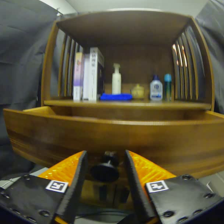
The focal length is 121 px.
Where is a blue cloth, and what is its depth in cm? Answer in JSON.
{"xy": [116, 97], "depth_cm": 50.7}
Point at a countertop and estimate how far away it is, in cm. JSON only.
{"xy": [165, 104], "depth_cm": 31.3}
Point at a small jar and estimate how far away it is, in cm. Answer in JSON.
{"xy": [138, 91], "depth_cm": 55.6}
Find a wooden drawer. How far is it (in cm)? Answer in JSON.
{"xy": [128, 140], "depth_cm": 15.8}
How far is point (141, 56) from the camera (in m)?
0.627
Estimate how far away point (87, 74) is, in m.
0.514
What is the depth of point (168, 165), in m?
0.153
